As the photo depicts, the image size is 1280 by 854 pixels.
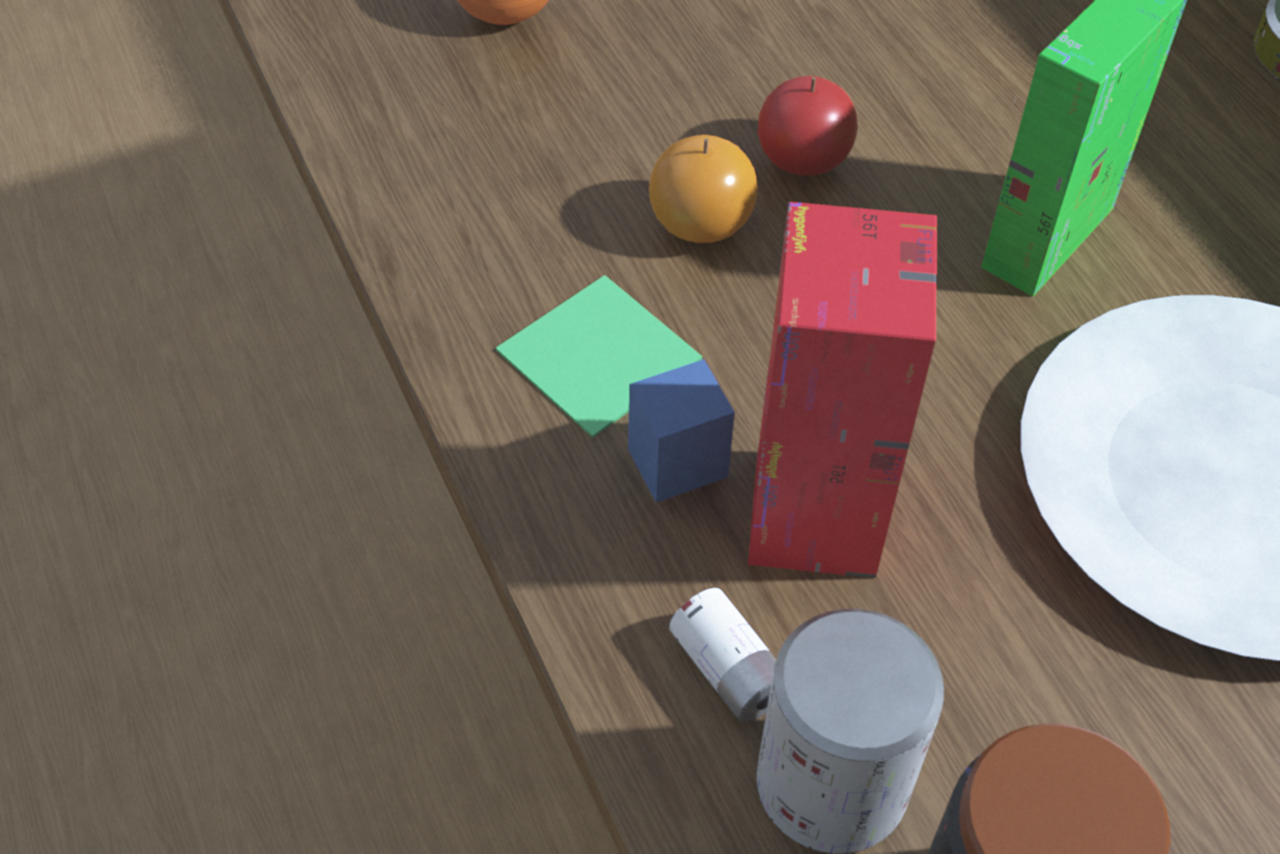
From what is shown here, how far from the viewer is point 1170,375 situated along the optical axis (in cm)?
93.6

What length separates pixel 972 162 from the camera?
1.05 meters

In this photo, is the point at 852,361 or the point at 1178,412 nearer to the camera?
the point at 852,361

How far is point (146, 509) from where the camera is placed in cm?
159.5

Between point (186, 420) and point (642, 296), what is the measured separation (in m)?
0.83

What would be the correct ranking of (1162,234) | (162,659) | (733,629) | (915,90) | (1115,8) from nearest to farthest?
(733,629) < (1115,8) < (1162,234) < (915,90) < (162,659)

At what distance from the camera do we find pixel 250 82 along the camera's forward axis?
77.58 inches

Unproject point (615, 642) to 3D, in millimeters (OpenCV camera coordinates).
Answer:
(-13, 111, 832)

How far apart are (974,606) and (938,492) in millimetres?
73

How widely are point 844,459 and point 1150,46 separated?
0.31m

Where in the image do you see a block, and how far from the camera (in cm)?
(680, 430), 84.0 cm

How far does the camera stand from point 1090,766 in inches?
25.52

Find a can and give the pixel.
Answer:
[847, 729]

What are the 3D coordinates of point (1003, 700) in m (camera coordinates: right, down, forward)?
(0.184, 0.138, 0.815)

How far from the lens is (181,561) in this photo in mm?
1560

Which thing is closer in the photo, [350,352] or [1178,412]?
[1178,412]

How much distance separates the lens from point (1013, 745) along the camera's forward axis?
65.3cm

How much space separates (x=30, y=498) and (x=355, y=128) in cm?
73.6

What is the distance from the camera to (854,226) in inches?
29.05
